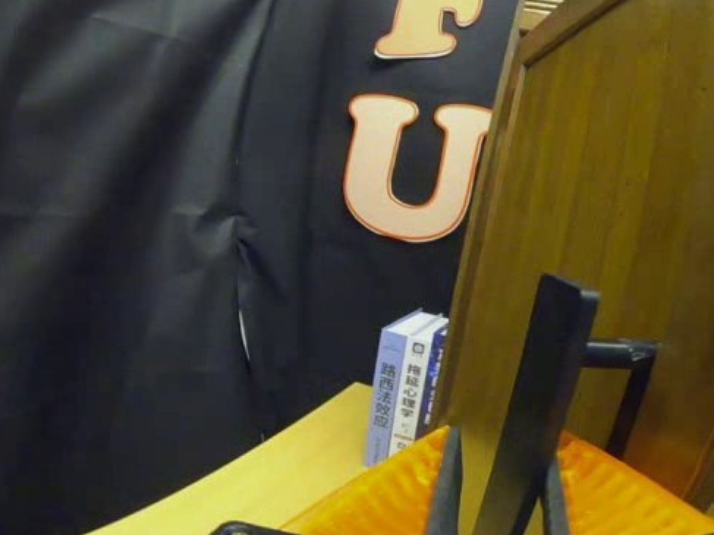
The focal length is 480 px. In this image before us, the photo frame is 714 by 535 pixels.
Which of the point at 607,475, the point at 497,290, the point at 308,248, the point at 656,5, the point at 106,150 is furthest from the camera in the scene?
the point at 308,248

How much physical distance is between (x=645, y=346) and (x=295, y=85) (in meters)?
0.995

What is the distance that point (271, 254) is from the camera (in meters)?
1.015

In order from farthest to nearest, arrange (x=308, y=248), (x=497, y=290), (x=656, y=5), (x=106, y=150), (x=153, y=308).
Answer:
1. (x=308, y=248)
2. (x=153, y=308)
3. (x=106, y=150)
4. (x=497, y=290)
5. (x=656, y=5)

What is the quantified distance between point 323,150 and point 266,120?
0.485 ft

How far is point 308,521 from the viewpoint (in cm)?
9.0

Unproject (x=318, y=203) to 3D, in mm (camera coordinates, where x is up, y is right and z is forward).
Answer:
(153, -85, 1005)

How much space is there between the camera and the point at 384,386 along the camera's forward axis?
0.593m

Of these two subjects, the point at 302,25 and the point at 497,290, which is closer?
the point at 497,290

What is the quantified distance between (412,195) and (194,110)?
0.484m

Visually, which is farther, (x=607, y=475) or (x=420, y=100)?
(x=420, y=100)

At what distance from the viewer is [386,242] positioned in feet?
3.095

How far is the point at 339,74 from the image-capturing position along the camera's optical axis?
0.948m

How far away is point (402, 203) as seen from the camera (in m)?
0.910

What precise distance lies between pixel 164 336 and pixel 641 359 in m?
0.907

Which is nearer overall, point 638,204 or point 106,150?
point 638,204

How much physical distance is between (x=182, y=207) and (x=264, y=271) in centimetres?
24.2

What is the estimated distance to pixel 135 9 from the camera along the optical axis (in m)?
0.662

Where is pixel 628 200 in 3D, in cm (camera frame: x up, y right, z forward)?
(2.7, 9.9, 15.0)

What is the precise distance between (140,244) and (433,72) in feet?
2.233

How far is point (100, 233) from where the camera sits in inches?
28.89

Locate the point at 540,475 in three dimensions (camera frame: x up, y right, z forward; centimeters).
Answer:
(-6.5, 4.3, 10.8)

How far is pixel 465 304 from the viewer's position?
35.7 cm
